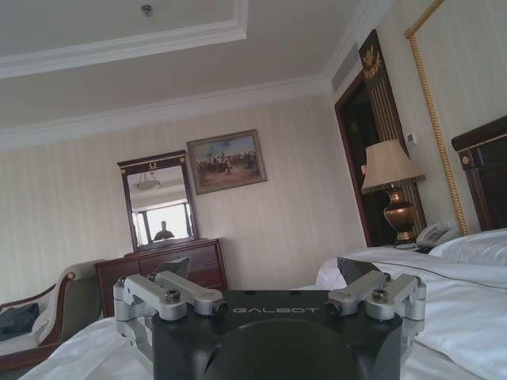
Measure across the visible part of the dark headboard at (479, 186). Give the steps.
Actual size: about 49.0 cm
Edges: (479, 127), (479, 219)
Size in the image = 219 - 127 = 92 px
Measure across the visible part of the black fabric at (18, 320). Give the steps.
Actual size: about 23.2 cm
Edges: (16, 308), (21, 334)
Size in the image = sqrt((21 - 16)^2 + (334 - 308)^2) = 26 px
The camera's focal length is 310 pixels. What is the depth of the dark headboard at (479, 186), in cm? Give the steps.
Depth = focal length * actual size / size in the image = 310 * 49.0 / 92 = 165.1 cm
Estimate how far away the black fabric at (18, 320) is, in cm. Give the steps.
Depth = focal length * actual size / size in the image = 310 * 23.2 / 26 = 276.6 cm
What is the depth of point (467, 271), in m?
0.737
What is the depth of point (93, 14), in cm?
217.0
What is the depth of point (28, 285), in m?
3.222
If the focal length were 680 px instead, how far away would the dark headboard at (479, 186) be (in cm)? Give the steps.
Depth = focal length * actual size / size in the image = 680 * 49.0 / 92 = 362.2 cm
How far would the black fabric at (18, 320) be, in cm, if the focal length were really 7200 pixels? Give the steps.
Depth = focal length * actual size / size in the image = 7200 * 23.2 / 26 = 6424.6 cm
